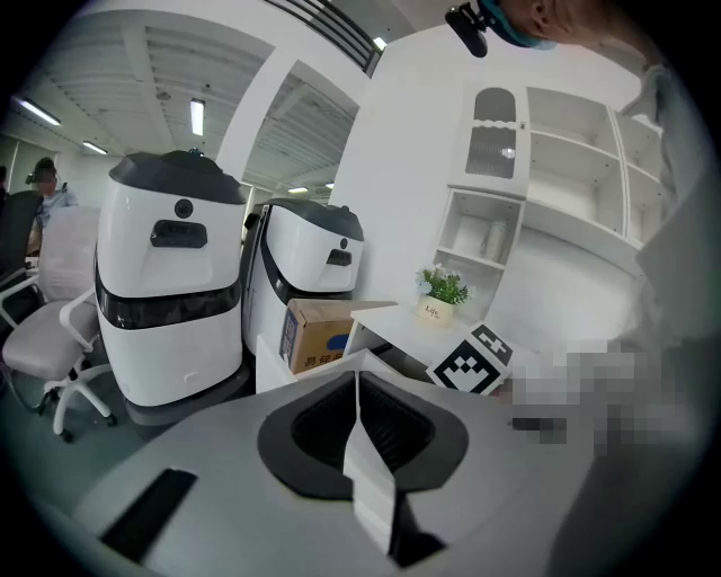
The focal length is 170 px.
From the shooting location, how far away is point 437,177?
2.603ft

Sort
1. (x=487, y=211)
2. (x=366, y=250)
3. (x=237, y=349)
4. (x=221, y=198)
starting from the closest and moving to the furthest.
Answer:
(x=221, y=198)
(x=487, y=211)
(x=237, y=349)
(x=366, y=250)

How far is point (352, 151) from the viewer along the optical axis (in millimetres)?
1267

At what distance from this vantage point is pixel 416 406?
0.06 metres

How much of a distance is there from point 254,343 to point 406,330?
77.7cm

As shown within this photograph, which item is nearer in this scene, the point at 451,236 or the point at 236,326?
the point at 236,326

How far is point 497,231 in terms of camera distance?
1.775ft

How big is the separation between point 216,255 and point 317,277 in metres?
0.41

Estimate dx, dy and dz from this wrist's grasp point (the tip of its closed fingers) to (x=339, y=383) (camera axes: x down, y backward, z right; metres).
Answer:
(0.000, 0.021, -0.018)

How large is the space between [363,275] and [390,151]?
0.92 metres

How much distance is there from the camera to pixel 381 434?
0.260 ft

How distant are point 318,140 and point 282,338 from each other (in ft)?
10.75

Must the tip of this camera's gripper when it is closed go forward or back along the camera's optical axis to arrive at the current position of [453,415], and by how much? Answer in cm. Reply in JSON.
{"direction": "back", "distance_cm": 5.4}

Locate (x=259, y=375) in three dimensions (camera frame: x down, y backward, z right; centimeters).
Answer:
(14.4, -24.2, -16.2)

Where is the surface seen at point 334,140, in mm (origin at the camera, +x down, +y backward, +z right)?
(-2472, -2262, -380)

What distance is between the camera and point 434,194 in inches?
32.03

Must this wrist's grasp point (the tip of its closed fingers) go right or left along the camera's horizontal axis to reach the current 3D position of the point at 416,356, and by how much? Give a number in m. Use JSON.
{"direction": "right", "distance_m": 0.107}

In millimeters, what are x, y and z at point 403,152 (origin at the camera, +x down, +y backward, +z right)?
(-909, -926, 310)

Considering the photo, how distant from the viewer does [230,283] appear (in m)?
0.54

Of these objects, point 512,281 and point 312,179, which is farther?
point 312,179

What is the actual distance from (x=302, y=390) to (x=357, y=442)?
33.1cm

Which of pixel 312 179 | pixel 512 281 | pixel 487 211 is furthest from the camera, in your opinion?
pixel 312 179

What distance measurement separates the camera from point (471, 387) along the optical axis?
142 mm

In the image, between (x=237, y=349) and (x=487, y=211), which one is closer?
(x=487, y=211)

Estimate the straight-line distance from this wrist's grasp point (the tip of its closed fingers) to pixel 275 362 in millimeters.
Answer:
161

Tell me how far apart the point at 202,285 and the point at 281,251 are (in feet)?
1.12

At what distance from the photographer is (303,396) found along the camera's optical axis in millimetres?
74
